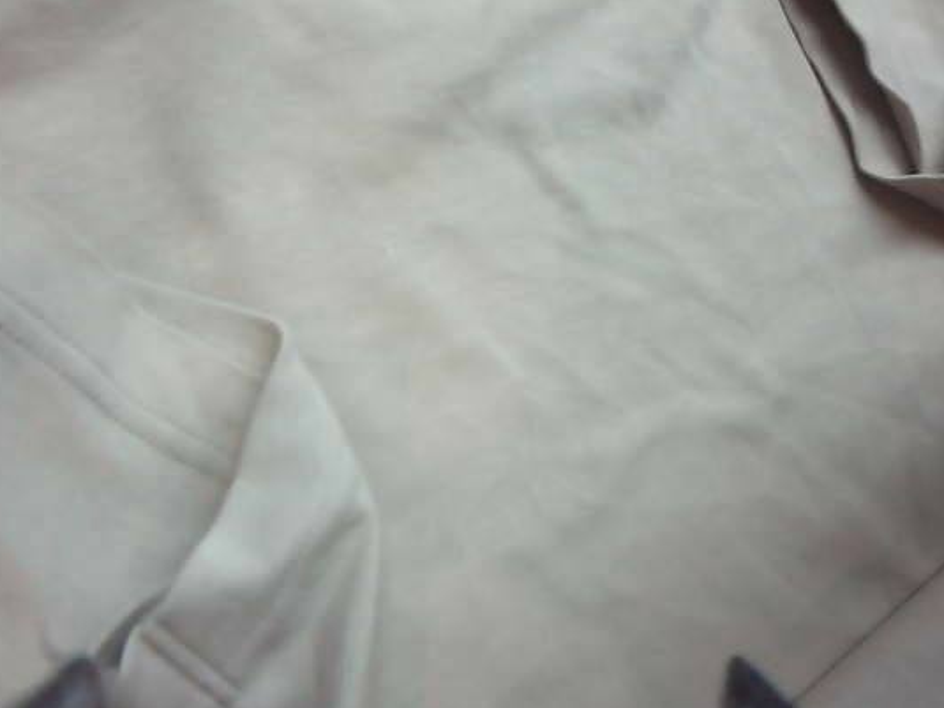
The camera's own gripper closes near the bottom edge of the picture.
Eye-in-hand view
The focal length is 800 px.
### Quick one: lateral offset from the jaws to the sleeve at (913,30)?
Should be 16.4 centimetres right.

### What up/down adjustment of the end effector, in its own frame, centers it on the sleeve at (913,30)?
Go 4.3 centimetres up.

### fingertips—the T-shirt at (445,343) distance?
It measures 11.6 centimetres.

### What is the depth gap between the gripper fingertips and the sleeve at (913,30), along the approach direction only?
25.3 centimetres from the fingertips.

